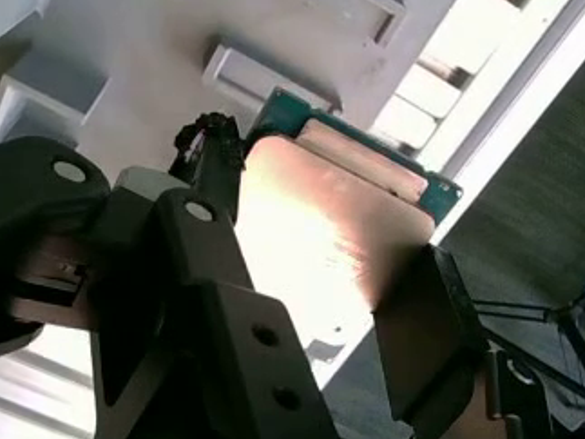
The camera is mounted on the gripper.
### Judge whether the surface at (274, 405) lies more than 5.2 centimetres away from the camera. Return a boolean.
true

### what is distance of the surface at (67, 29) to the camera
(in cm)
29.4 centimetres

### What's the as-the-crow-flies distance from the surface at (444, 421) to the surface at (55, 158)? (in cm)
7.8 centimetres

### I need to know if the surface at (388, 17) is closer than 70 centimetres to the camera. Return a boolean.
true

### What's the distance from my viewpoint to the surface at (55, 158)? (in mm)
110 millimetres

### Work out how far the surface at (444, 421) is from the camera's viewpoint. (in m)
0.123 metres

